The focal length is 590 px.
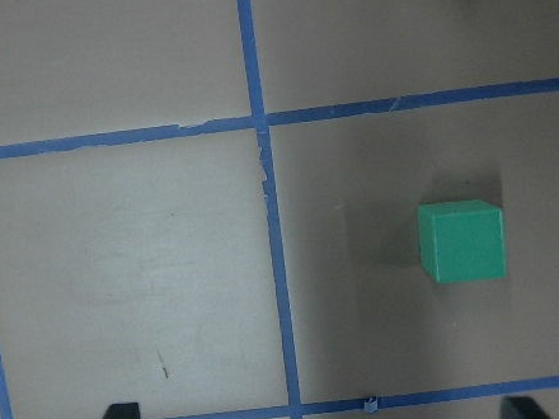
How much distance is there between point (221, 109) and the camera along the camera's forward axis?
1.476ft

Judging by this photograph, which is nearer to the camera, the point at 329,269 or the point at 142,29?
the point at 142,29

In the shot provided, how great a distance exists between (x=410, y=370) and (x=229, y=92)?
267 mm

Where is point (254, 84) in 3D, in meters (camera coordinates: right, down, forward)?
(-0.019, -0.096, 0.446)

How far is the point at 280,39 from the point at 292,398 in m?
0.288

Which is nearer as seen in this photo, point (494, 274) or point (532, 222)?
point (494, 274)

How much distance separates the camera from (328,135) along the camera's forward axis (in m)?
0.453

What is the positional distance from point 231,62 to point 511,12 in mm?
212

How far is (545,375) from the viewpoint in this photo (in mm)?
483

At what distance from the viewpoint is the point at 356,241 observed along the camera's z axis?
466 mm

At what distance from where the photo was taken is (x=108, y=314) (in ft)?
1.569

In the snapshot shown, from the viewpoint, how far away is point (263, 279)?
0.472m

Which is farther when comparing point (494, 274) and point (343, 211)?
point (343, 211)

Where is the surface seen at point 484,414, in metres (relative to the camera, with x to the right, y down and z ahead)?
(0.169, 0.169, 0.490)

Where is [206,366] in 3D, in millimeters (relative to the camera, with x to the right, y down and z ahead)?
(-60, 129, 485)

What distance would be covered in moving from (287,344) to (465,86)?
0.246 m

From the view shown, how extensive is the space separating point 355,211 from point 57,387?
28.6 centimetres

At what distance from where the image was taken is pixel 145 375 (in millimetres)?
487

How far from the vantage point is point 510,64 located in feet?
1.451

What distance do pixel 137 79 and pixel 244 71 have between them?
0.269 feet

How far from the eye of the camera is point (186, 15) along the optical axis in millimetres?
439
